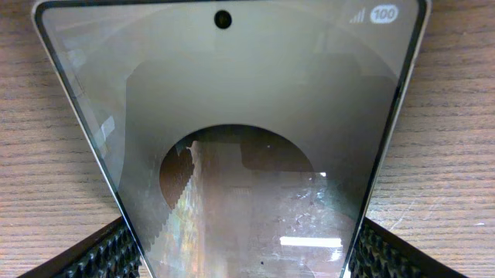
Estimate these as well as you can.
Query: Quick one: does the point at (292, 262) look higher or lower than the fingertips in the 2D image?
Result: lower
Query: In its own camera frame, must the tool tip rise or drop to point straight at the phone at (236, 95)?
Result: up
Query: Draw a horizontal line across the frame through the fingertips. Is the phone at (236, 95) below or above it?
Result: above
